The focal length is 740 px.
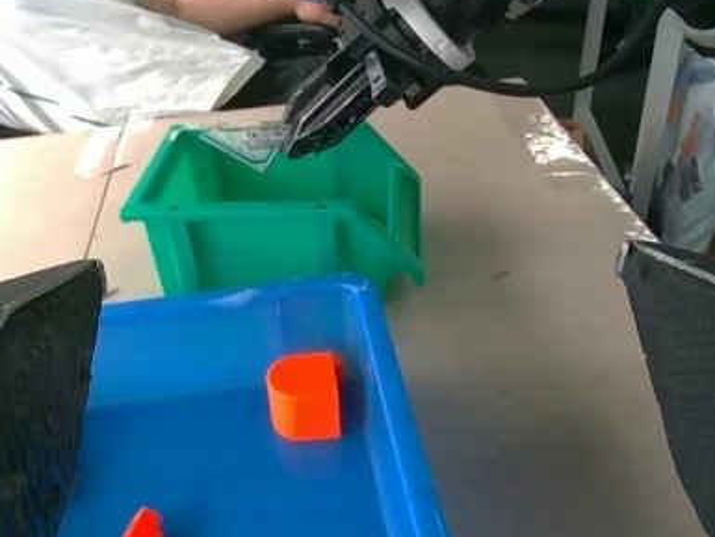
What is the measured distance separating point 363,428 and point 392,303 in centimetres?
10.8

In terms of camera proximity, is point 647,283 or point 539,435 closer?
point 647,283

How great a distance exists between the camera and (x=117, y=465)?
33.8 cm

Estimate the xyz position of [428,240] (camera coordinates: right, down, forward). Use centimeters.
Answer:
(4.7, -1.9, 49.3)

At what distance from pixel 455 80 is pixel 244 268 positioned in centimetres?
15.4

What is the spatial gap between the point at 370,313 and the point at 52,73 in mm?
802

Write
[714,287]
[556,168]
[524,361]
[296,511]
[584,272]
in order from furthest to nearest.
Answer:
[556,168]
[584,272]
[524,361]
[296,511]
[714,287]

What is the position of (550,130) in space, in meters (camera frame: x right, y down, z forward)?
(0.157, -0.112, 0.604)

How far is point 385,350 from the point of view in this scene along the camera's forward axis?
30.0cm

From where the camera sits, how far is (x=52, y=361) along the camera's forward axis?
0.08 m

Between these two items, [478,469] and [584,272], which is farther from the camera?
[584,272]

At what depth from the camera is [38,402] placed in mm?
75

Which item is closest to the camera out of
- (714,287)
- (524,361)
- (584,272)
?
(714,287)

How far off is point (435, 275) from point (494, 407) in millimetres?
116

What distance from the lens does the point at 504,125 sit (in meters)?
0.62

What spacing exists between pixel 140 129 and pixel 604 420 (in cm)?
47.6

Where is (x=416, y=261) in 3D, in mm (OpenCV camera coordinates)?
(33, -4, 407)

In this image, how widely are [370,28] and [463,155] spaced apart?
0.26 m

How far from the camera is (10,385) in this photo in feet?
0.23

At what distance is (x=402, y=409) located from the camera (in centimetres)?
27.0

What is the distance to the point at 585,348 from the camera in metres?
0.40

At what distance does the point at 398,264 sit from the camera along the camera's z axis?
0.41 meters

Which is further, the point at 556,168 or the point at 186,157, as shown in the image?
the point at 556,168
